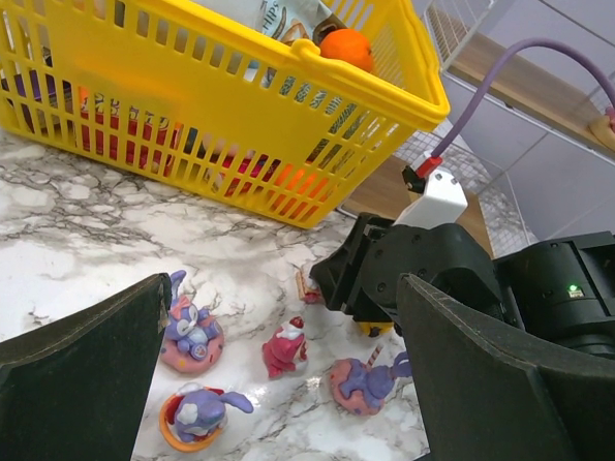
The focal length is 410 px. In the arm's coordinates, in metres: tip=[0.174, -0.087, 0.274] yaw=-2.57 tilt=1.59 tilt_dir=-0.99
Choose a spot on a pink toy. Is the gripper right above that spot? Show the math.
Pink toy: at (283, 351)
Where the gripper would land: (175, 431)
Error right in the picture ≈ 0.087 m
Error up in the picture ≈ 0.081 m
Picture right, in the arm's axes = (cos(yaw), sin(yaw)) = (cos(-2.57), sin(-2.57)) = (-0.841, -0.541)
Picture up, in the arm's axes = (-sin(yaw), cos(yaw)) = (0.541, -0.841)
Move = error right * picture right + error up * picture up = 0.087 * (-0.841, -0.541) + 0.081 * (0.541, -0.841) = (-0.029, -0.115) m
Goal = tip + move = (0.174, -0.087) + (-0.029, -0.115) = (0.145, -0.202) m
Length of the move = sqrt((-0.029)^2 + (-0.115)^2) = 0.119 m
Lined up (within 0.02 m)? 0.119 >= 0.02, so no
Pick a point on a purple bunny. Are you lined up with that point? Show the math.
Purple bunny: at (375, 382)
Where the gripper would land: (175, 431)
Error right in the picture ≈ 0.185 m
Error up in the picture ≈ 0.068 m
Picture right, in the arm's axes = (cos(yaw), sin(yaw)) = (cos(-2.57), sin(-2.57)) = (-0.841, -0.541)
Picture up, in the arm's axes = (-sin(yaw), cos(yaw)) = (0.541, -0.841)
Move = error right * picture right + error up * picture up = 0.185 * (-0.841, -0.541) + 0.068 * (0.541, -0.841) = (-0.119, -0.157) m
Goal = tip + move = (0.174, -0.087) + (-0.119, -0.157) = (0.055, -0.244) m
Length of the move = sqrt((-0.119)^2 + (-0.157)^2) = 0.197 m
Lined up (within 0.02 m)? 0.197 >= 0.02, so no
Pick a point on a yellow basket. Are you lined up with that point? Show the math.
Yellow basket: at (116, 72)
Where the gripper would land: (175, 431)
Error right in the picture ≈ -0.125 m
Error up in the picture ≈ 0.262 m
Picture right, in the arm's axes = (cos(yaw), sin(yaw)) = (cos(-2.57), sin(-2.57)) = (-0.841, -0.541)
Picture up, in the arm's axes = (-sin(yaw), cos(yaw)) = (0.541, -0.841)
Move = error right * picture right + error up * picture up = -0.125 * (-0.841, -0.541) + 0.262 * (0.541, -0.841) = (0.247, -0.153) m
Goal = tip + move = (0.174, -0.087) + (0.247, -0.153) = (0.421, -0.240) m
Length of the move = sqrt(0.247^2 + (-0.153)^2) = 0.291 m
Lined up (within 0.02 m)? 0.291 >= 0.02, so no
